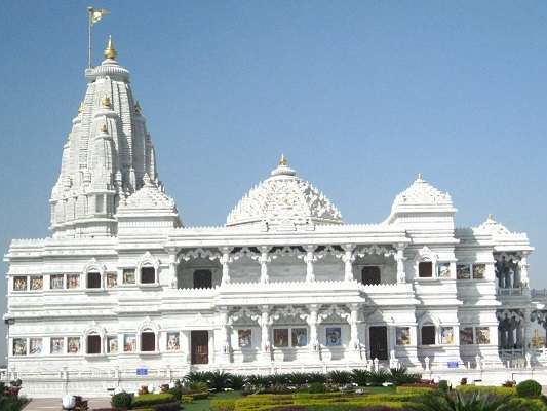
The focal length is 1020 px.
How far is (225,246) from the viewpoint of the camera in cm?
6369

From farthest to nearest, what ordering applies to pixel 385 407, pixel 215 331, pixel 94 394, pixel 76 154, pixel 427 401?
1. pixel 76 154
2. pixel 215 331
3. pixel 94 394
4. pixel 385 407
5. pixel 427 401

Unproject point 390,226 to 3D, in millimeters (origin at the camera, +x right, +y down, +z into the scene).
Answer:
(7421, 1335, 64359)

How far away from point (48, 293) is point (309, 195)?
1840 centimetres

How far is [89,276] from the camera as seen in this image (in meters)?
66.4

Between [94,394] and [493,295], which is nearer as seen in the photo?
[94,394]

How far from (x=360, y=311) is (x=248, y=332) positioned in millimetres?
6897

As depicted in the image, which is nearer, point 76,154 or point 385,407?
point 385,407

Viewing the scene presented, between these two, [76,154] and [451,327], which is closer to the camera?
[451,327]

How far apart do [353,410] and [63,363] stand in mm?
35865

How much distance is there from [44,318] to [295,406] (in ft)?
114

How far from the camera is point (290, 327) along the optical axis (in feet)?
203

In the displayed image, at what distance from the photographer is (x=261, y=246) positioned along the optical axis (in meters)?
63.8

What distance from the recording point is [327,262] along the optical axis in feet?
216

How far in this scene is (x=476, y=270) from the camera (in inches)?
2608

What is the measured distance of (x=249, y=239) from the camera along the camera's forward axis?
6386 centimetres

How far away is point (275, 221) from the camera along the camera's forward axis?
65654 mm

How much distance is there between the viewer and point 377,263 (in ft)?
219

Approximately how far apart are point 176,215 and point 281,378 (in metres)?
20.6

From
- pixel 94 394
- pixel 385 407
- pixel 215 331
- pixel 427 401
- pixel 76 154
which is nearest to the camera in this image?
pixel 427 401

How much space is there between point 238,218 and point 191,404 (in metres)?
29.8

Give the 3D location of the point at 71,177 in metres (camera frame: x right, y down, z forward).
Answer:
(-15.56, -2.17, 78.91)

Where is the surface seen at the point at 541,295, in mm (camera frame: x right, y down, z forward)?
(18355, 6157, 69202)
